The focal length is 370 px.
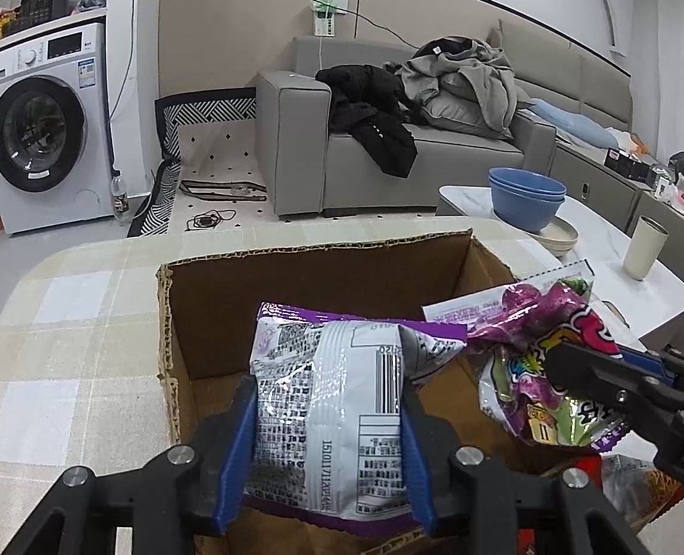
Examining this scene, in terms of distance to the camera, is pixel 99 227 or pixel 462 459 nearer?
pixel 462 459

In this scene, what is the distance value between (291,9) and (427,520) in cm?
291.5

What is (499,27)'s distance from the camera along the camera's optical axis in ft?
7.770

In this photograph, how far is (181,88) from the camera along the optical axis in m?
2.261

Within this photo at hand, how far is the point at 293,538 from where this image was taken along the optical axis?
0.185 metres

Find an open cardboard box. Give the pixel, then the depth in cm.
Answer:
(196, 323), 24.5 cm

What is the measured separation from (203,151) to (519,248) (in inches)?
99.39

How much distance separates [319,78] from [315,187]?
51.1cm

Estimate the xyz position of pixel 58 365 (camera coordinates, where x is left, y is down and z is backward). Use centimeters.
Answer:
(29.7, 9.0, -29.1)

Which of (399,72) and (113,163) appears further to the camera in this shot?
(399,72)

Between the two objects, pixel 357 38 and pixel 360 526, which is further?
pixel 357 38

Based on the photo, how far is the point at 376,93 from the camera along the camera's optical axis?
149.1 centimetres

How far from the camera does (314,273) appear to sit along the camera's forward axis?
265 millimetres

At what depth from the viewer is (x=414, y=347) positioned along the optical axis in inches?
4.96

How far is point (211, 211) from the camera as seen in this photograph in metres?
1.734

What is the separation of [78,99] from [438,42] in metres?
2.128

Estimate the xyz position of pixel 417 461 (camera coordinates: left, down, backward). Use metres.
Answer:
(-0.018, 0.044, -0.079)

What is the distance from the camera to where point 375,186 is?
1.567 m

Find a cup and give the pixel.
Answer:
(646,248)
